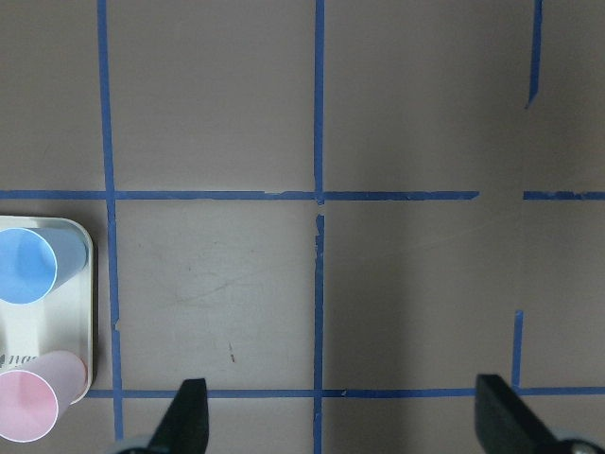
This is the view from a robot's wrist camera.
If you measured straight from pixel (498, 351) to pixel (428, 358) with a ruler, what would you get?
a. 0.086m
b. 0.180m
a. 0.086m

If you measured straight from pixel (419, 367) to pixel (294, 25) with a ruler, what would you get?
a. 0.209m
b. 0.863m
c. 0.103m
d. 0.425m
d. 0.425m

If you measured straight from pixel (403, 319) to pixel (326, 409) with a ruler, what would you get?
a. 0.306m
b. 0.145m
b. 0.145m

